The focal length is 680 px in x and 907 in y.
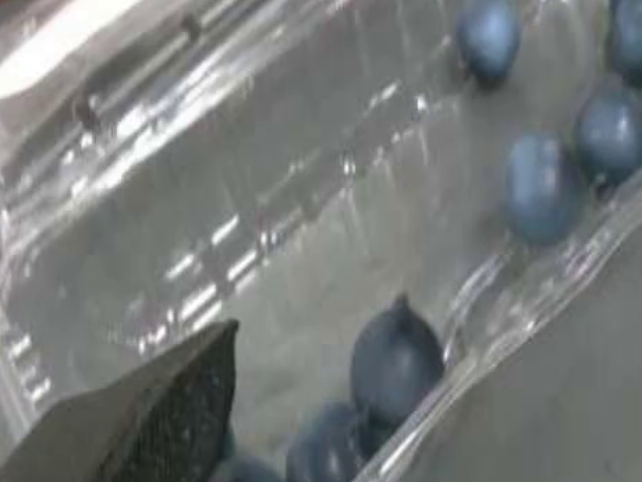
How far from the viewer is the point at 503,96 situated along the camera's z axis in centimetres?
19.8

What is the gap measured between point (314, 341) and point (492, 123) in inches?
2.85

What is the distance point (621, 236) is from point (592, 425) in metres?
0.043

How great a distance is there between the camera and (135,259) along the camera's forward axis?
19.4cm

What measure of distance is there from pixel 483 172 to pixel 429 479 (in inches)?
2.81

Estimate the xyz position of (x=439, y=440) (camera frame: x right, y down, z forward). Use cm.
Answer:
(2.6, 3.3, 14.5)

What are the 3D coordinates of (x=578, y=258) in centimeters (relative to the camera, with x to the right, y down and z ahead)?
(6.4, 0.3, 16.1)

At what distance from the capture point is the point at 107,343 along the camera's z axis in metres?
0.181

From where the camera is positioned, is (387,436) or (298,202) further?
(298,202)

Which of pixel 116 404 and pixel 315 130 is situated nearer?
pixel 116 404

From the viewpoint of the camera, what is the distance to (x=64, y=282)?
0.195 meters

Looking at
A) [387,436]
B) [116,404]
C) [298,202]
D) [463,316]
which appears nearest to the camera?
[116,404]

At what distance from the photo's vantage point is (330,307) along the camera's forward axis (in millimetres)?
171

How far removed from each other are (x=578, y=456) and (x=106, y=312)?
12.1cm

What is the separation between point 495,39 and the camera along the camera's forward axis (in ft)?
0.630

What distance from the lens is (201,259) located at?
0.621 ft

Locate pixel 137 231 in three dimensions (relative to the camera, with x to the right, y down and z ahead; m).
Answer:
(-0.049, -0.001, 0.200)

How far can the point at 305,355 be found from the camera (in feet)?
0.542

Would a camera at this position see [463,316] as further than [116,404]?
Yes

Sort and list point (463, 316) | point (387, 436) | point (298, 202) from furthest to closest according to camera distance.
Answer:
point (298, 202)
point (463, 316)
point (387, 436)

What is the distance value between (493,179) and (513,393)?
0.052m

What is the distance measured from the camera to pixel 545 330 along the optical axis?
0.153m

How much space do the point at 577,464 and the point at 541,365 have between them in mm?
20
